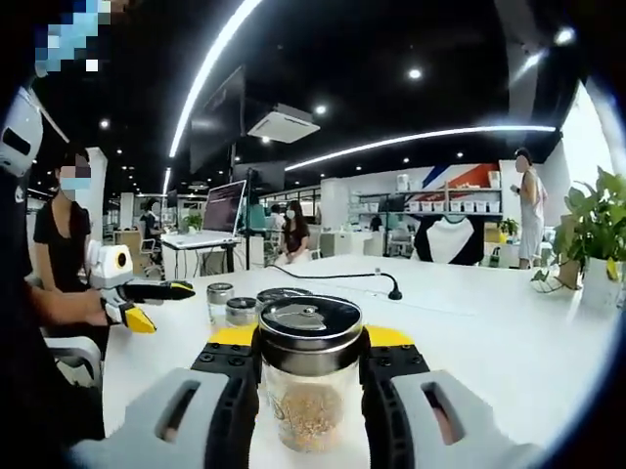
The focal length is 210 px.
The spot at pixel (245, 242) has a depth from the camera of 2.20 m.
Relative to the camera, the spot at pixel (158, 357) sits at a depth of 0.20 m.
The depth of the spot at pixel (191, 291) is 0.31 m.
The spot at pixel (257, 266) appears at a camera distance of 2.24 m.
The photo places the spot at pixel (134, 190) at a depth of 4.62 m.
